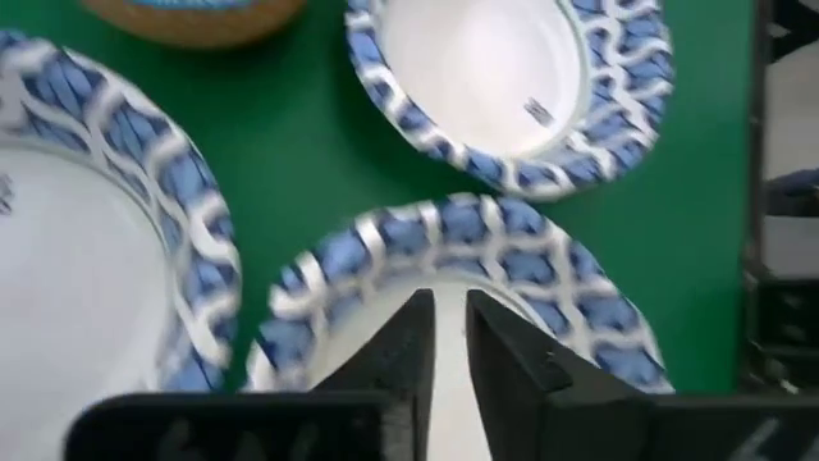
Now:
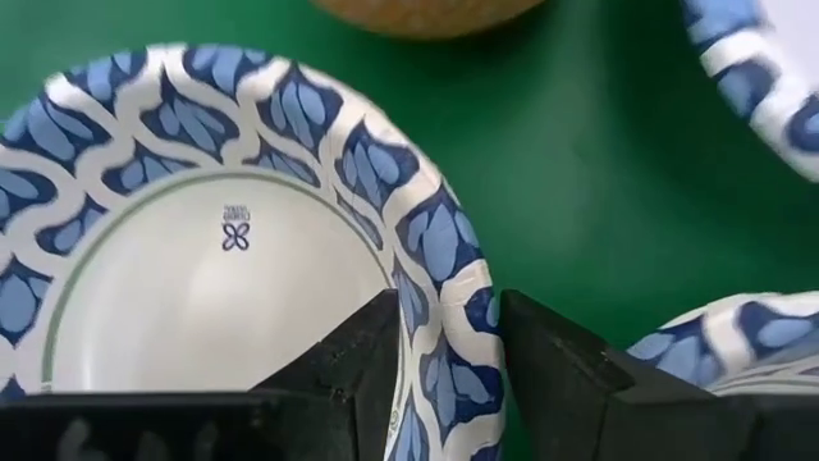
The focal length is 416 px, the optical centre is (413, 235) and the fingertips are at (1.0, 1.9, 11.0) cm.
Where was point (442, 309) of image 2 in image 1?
[192, 231]
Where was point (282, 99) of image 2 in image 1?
[48, 74]
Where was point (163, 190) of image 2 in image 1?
out of view
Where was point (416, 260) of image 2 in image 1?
[174, 201]
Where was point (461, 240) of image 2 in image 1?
[209, 182]
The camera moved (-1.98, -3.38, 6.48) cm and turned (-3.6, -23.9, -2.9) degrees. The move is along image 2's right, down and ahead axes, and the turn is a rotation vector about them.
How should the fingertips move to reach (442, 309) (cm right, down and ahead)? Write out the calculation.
Same point in image 1: (192, 231)
Lens distortion: small
Corrected for the turn = (192, 231) rotated by (3.6, 23.9, 2.9) degrees = (384, 201)
Parallax in y = 201 − 309 = -108 px
Pixels from centre = 201 − 235 = -34 px
Depth = (focal length × move down − pixels from centre × move ahead) ÷ parallax = (416 × (-3.38) − (-34) × 6.48) ÷ (-108) = (-1406.08 − (-220.32)) ÷ (-108) = -1185.76 ÷ (-108) = 11.0 cm
Right of the camera = (x − centre x) × depth ÷ focal length = (442 − 413) × 11.0 ÷ 416 = 0.8 cm
Down from the camera = (y − centre y) × depth ÷ focal length = (309 − 235) × 11.0 ÷ 416 = 2.0 cm
From the fingertips = (right, down, depth) − fingertips = (0.8, 2.0, 11.0) − (1.0, 1.9, 11.0) = (-0.2, 0.1, 0.0) cm
Between the fingers? yes
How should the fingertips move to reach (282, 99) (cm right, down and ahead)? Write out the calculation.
Same point in image 1: (48, 74)
Lens distortion: small
Corrected for the turn = (48, 74) rotated by (3.6, 23.9, 2.9) degrees = (285, 70)
Parallax in y = 70 − 99 = -29 px
Pixels from centre = 70 − 235 = -165 px
Depth = (focal length × move down − pixels from centre × move ahead) ÷ parallax = (416 × (-3.38) − (-165) × 6.48) ÷ (-29) = (-1406.08 − (-1069.2)) ÷ (-29) = -336.88 ÷ (-29) = 11.6 cm
Right of the camera = (x − centre x) × depth ÷ focal length = (282 − 413) × 11.6 ÷ 416 = -3.7 cm
Down from the camera = (y − centre y) × depth ÷ focal length = (99 − 235) × 11.6 ÷ 416 = -3.8 cm
From the fingertips = (right, down, depth) − fingertips = (-3.7, -3.8, 11.6) − (1.0, 1.9, 11.0) = (-4.7, -5.7, 0.6) cm
Between the fingers? no
